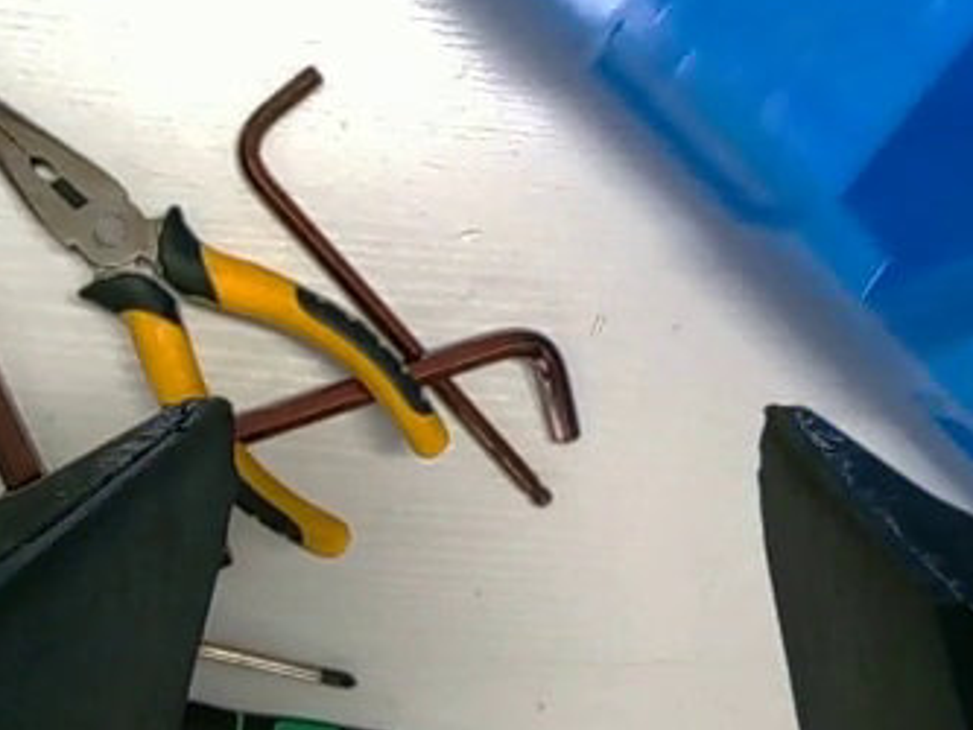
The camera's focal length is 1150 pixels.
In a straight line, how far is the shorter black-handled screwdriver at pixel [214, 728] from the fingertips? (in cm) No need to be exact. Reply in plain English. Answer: The shorter black-handled screwdriver at pixel [214, 728] sits 22 centimeters from the gripper's fingertips.
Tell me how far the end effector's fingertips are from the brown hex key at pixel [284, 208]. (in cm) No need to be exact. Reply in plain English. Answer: Straight-line range from the fingertips to the brown hex key at pixel [284, 208]: 19 centimeters.
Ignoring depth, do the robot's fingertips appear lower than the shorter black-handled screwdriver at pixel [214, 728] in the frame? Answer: No.
